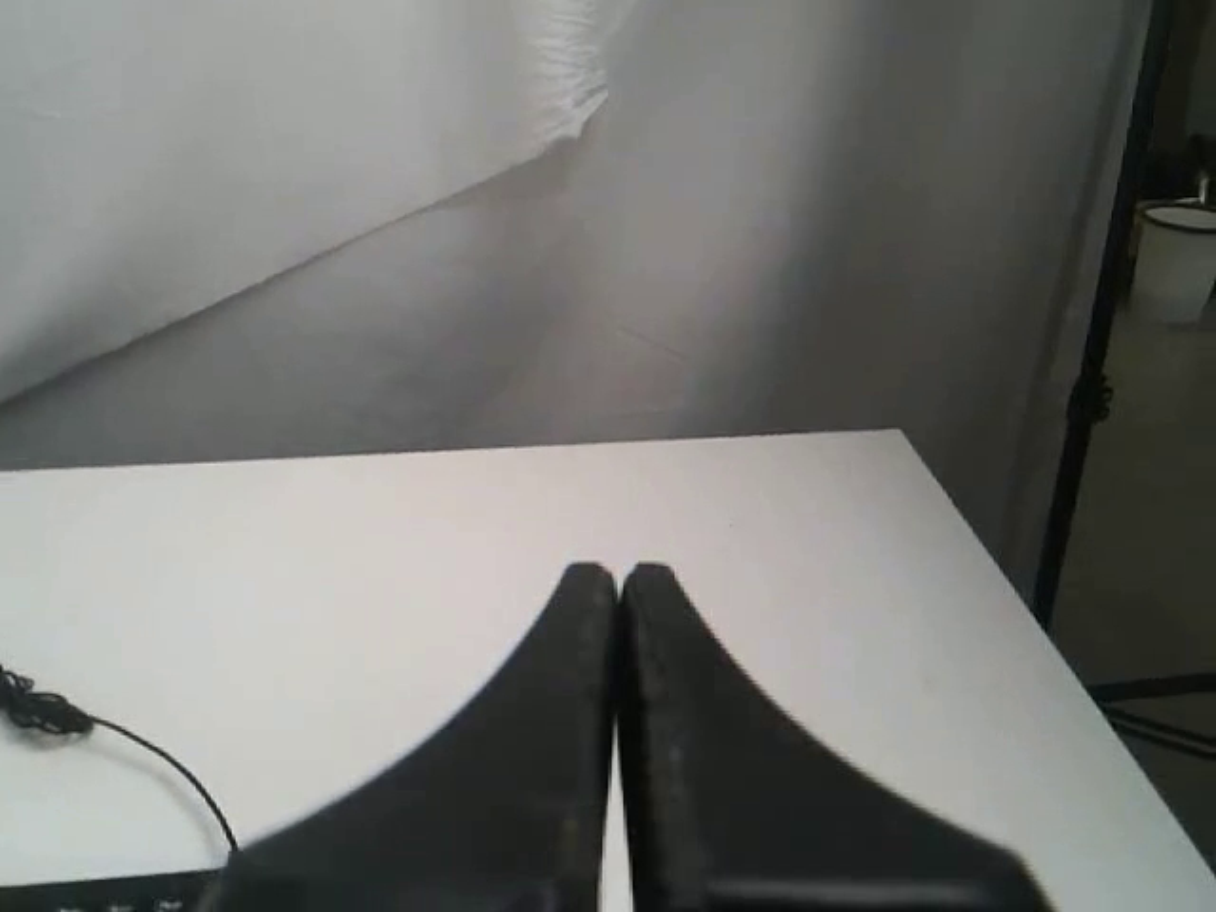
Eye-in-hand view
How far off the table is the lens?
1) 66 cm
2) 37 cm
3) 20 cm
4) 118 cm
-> 2
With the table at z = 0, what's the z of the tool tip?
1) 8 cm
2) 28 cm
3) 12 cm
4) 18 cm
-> 2
